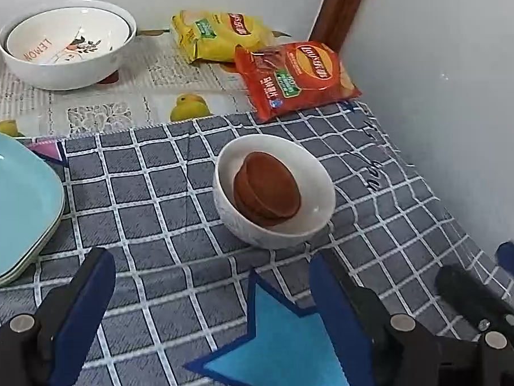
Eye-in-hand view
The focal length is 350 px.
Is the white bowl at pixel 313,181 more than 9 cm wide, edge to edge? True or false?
true

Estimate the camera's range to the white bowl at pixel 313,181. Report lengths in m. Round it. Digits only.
0.35

